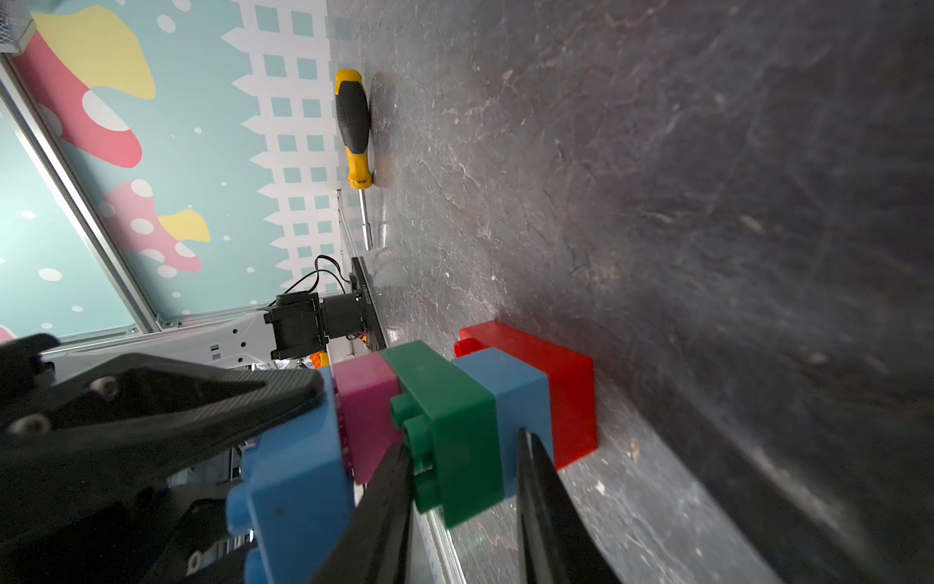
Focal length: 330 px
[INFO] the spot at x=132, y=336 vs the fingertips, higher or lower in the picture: higher
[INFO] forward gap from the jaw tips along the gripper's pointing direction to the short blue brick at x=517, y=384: 1.1 cm
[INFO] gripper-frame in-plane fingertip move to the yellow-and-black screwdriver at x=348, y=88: left by 11.1 cm, up by 10.3 cm
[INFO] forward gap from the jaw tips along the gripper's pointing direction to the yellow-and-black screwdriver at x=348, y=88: 29.8 cm
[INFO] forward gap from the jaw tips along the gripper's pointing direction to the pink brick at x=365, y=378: 2.3 cm
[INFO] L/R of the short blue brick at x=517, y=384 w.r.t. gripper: right
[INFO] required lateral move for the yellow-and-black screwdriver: left
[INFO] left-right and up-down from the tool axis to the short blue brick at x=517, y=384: right by 1.6 cm, up by 2.0 cm
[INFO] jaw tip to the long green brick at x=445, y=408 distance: 2.1 cm
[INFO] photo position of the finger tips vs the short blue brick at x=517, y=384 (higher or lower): lower
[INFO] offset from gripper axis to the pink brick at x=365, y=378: left by 3.3 cm, up by 1.1 cm
